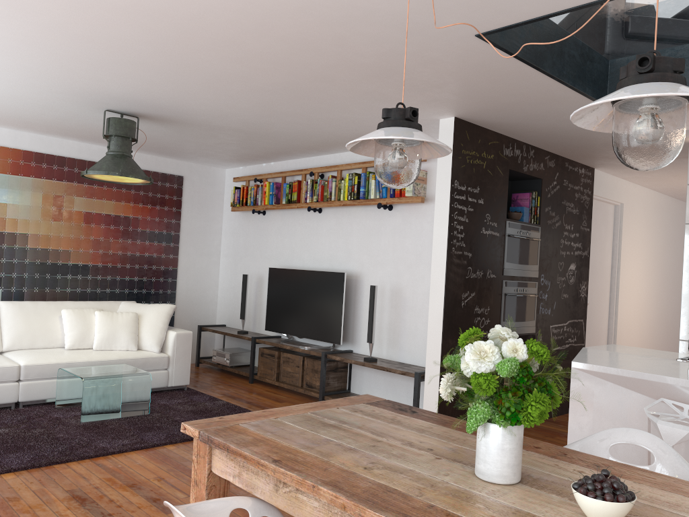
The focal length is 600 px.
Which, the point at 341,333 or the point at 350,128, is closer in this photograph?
the point at 350,128

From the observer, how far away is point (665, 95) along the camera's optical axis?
1.33m

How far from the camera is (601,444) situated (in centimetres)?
254

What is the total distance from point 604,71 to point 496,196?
132 centimetres

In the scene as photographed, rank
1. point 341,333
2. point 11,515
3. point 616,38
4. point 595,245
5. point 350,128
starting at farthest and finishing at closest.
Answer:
point 595,245, point 341,333, point 350,128, point 616,38, point 11,515

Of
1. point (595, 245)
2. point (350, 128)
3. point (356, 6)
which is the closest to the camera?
point (356, 6)

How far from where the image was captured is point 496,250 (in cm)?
495

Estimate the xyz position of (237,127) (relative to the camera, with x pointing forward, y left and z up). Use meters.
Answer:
(5.31, 0.96, 1.17)

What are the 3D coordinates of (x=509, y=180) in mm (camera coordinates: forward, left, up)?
(5629, -1558, 739)

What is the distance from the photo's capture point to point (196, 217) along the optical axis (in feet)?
24.6

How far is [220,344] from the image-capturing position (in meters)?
7.64

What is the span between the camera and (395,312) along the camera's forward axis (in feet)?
18.2

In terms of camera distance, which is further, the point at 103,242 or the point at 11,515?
the point at 103,242

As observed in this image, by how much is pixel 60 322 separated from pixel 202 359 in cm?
206

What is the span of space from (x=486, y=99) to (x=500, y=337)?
2667 mm

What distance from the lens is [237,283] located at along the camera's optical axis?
7.44 m

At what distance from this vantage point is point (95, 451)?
12.8 feet

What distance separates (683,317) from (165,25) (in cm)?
426

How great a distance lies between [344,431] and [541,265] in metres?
3.87

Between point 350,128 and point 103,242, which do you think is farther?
point 103,242

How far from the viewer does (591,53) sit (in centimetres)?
379

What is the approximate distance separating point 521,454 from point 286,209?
5351mm

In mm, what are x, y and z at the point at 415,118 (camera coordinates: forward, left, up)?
(2036, -242, 476)
